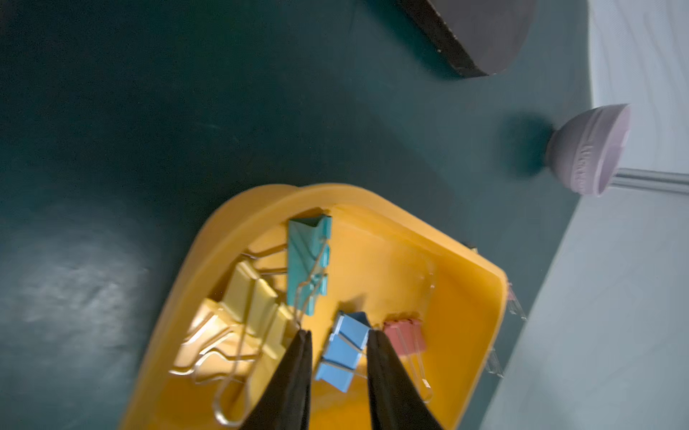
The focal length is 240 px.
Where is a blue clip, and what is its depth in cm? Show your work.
Position in the image: (307, 230)
Edges: (287, 264), (326, 265)
Size in the image = √((326 - 287)² + (265 - 264)²) = 39 px
Physical size ≈ 2.3 cm
Distance = focal length × physical size / size in the image = 240 × 2.3 / 39 = 14.2 cm
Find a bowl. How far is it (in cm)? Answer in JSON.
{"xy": [585, 149], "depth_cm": 29.2}
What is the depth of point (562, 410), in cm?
46.6
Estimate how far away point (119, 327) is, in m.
0.108
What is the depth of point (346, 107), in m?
0.145
